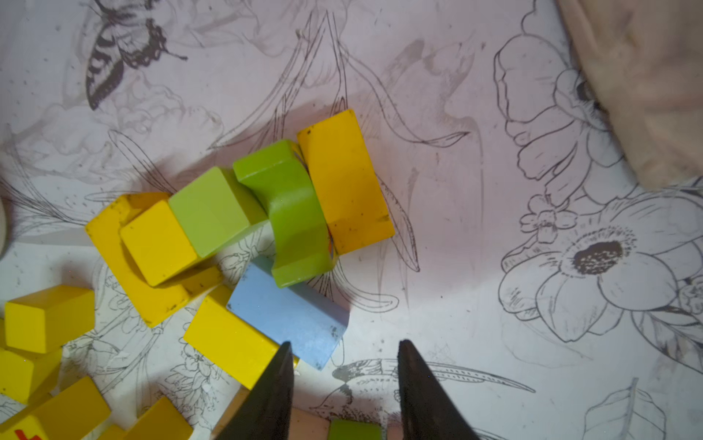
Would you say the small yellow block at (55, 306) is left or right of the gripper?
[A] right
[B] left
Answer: B
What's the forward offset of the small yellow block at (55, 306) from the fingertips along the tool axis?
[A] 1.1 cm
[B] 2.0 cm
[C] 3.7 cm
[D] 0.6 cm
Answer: C
